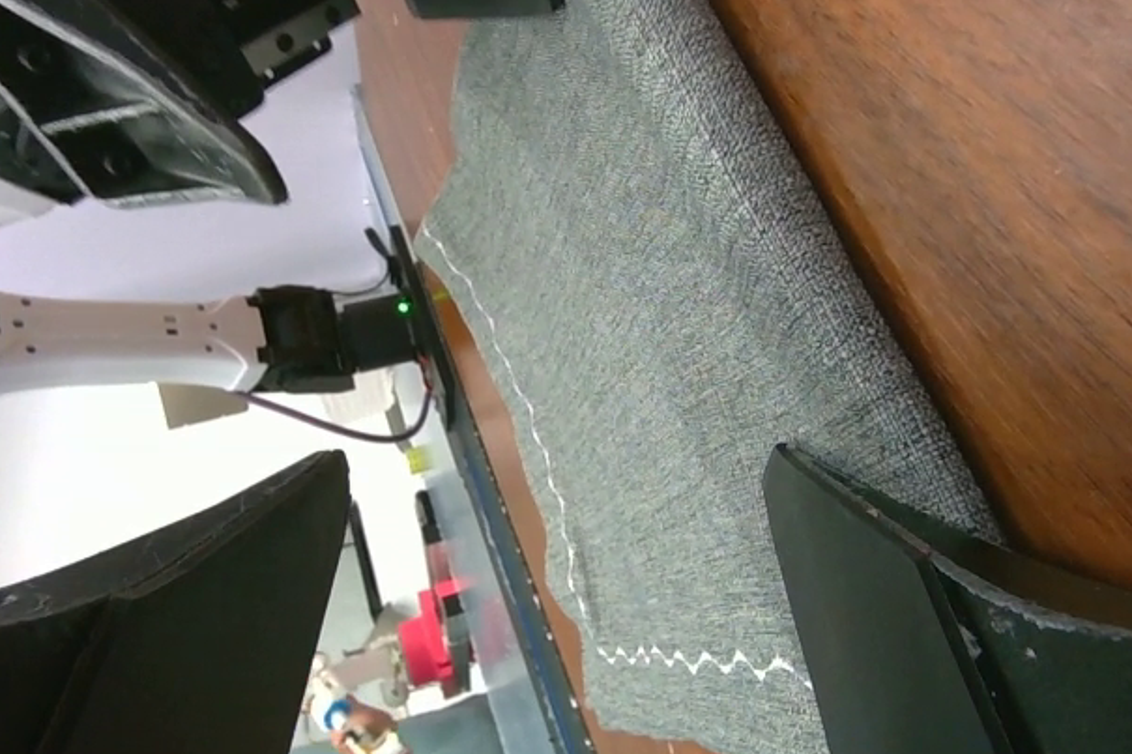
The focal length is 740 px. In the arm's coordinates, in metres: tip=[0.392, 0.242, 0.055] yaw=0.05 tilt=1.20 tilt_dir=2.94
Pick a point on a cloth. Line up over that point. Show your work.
Cloth: pixel (629, 240)
Going straight down, the gripper lands at: (729, 414)
Offset right in the picture ≈ -0.053 m
Offset up in the picture ≈ 0.018 m
Picture right, in the arm's axes = (cos(yaw), sin(yaw)) = (cos(0.05), sin(0.05)) = (0.999, 0.050)
Picture up, in the arm's axes = (-sin(yaw), cos(yaw)) = (-0.050, 0.999)
Move = offset right * picture right + offset up * picture up = -0.053 * (0.999, 0.050) + 0.018 * (-0.050, 0.999) = (-0.054, 0.015) m
Goal = tip + move = (0.392, 0.242) + (-0.054, 0.015) = (0.338, 0.257) m
Distance to move = sqrt((-0.054)^2 + 0.015^2) = 0.056 m
Lined up already (within 0.02 m)? 0.056 >= 0.02, so no
